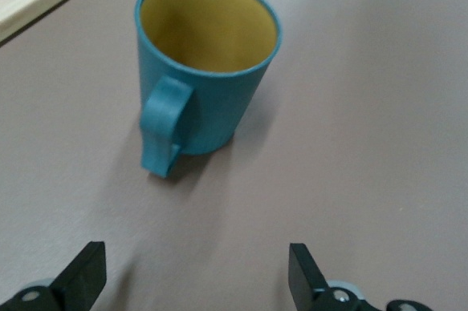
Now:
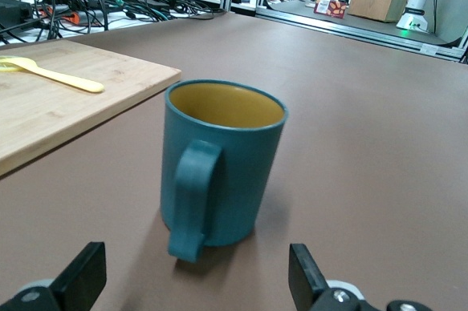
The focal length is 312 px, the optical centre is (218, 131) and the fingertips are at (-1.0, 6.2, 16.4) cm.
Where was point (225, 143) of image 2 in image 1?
[197, 85]
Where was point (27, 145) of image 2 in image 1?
out of view
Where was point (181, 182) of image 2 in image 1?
[146, 125]
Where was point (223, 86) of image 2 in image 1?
out of view
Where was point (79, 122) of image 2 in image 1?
out of view
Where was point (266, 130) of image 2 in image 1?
[248, 73]
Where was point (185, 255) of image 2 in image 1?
[157, 172]
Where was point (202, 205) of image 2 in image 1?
[168, 144]
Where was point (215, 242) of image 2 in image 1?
[191, 151]
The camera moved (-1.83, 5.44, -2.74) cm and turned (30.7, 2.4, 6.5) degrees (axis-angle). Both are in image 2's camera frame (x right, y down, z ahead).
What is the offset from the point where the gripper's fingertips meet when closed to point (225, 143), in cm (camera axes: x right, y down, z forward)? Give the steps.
Same point in image 1: (197, 85)
Lens distortion: small
Corrected for the turn = (197, 85) rotated by (-30.7, -2.4, -6.5) degrees = (186, 263)
Disparity in y = 263 - 143 = 120 px
Pixels from centre = 263 - 131 = 132 px
Depth = (focal length * move down - pixels from centre * move ahead) / disparity = (312 * 5.44 - 132 * (-2.74)) / 120 = (1697.28 - (-361.68)) / 120 = 2058.96 / 120 = 17.2 cm
Right of the camera = (x - centre x) * depth / focal length = (225 - 218) * 17.2 / 312 = 0.4 cm
Down from the camera = (y - centre y) * depth / focal length = (143 - 131) * 17.2 / 312 = 0.7 cm
From the fingertips = (right, down, depth) - fingertips = (0.4, 0.7, 17.2) - (-1.0, 6.2, 16.4) = (1.4, -5.5, 0.8) cm
Between the fingers? no
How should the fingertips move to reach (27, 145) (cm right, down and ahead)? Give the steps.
Same point in image 1: out of view, so can't triangulate
Depth by eye ~ 25.9 cm
Right of the camera = (x - centre x) * depth / focal length = (27 - 218) * 25.9 / 312 = -15.9 cm
Down from the camera = (y - centre y) * depth / focal length = (145 - 131) * 25.9 / 312 = 1.2 cm
From the fingertips = (right, down, depth) - fingertips = (-15.9, 1.2, 25.9) - (-1.0, 6.2, 16.4) = (-14.9, -5.0, 9.5) cm
Between the fingers? no
